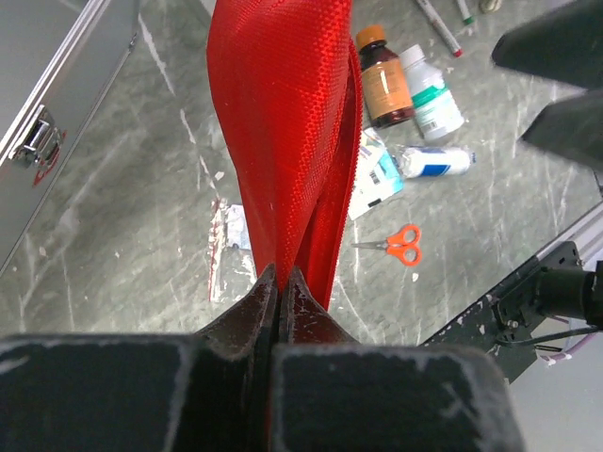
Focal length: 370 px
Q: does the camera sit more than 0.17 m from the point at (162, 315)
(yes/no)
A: yes
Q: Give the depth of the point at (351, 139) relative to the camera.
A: 12.7 cm
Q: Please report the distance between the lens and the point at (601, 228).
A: 60.0 cm
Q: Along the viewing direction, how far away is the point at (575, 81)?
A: 16.2 cm
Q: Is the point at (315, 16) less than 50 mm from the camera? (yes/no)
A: no
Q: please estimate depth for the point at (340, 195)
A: 14.1 cm
